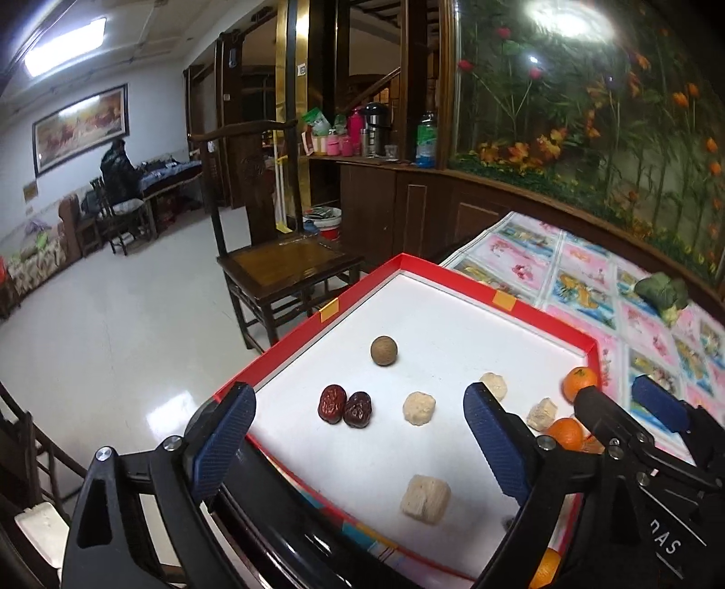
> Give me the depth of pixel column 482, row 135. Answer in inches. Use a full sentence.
The camera is separated from pixel column 482, row 135 by 45.6 in.
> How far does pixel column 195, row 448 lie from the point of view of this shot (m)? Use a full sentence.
Pixel column 195, row 448 sits 0.063 m from the camera.
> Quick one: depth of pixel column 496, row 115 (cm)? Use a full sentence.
The estimated depth of pixel column 496, row 115 from the camera is 104.5 cm.
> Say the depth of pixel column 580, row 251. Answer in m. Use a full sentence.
From where the picture was taken, pixel column 580, row 251 is about 0.471 m away.
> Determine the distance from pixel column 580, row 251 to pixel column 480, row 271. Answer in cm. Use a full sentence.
A string stretched from pixel column 580, row 251 to pixel column 480, row 271 would measure 34.1 cm.
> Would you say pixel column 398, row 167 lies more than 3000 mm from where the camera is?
no
